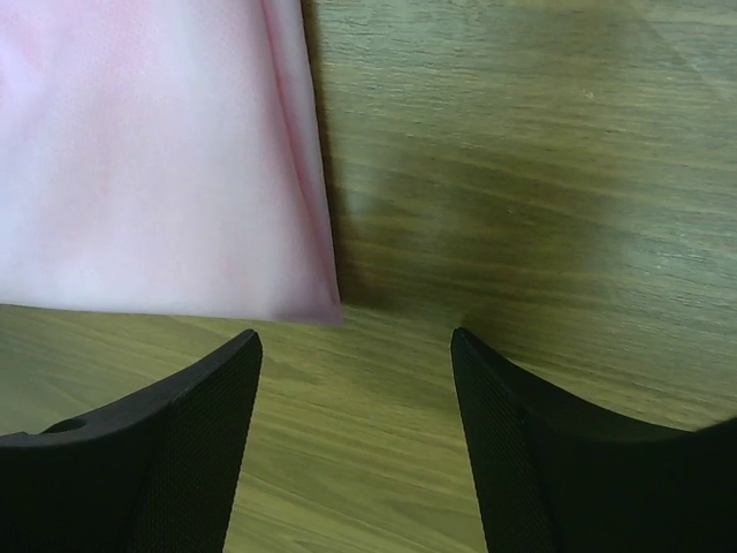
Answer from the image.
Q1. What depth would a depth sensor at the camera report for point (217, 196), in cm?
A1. 13.9 centimeters

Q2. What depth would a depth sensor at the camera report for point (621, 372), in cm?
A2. 13.7 centimeters

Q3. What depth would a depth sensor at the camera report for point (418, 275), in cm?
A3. 14.6 centimeters

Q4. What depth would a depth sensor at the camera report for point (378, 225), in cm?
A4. 14.2 centimeters

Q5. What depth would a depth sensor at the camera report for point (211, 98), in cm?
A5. 12.6 centimeters

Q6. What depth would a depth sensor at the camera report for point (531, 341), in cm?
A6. 14.3 centimeters

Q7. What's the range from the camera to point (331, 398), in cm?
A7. 18.8 centimeters

